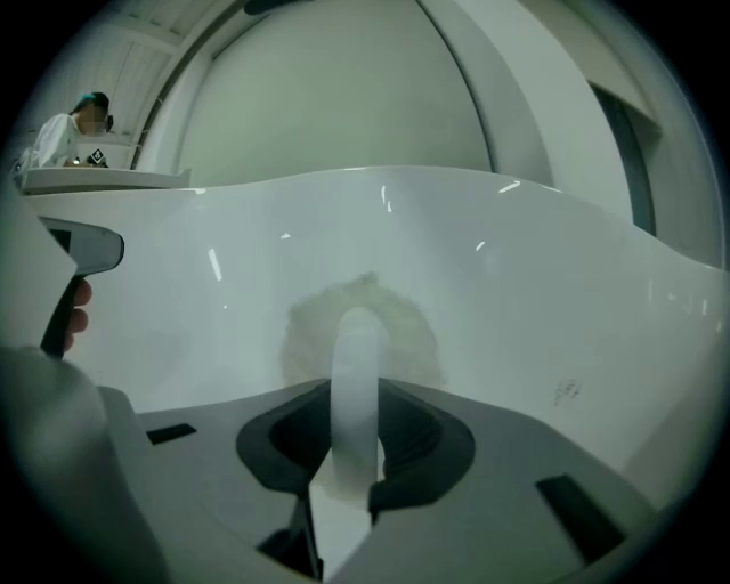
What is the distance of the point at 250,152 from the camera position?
44.2cm

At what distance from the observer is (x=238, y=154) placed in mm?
457

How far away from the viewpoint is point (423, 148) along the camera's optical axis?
1.042 ft

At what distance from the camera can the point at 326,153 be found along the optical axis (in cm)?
38.1

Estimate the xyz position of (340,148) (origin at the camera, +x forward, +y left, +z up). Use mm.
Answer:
(370, 53, 369)

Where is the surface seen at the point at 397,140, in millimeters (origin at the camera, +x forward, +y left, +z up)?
(330, -86, 359)

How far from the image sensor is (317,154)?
1.274 feet

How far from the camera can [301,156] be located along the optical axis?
40.1cm

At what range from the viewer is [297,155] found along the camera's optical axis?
1.324 ft

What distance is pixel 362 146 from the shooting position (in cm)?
35.5

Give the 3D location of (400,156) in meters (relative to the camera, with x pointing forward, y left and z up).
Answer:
(0.337, -0.092, 0.314)

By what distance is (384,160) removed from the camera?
13.72 inches
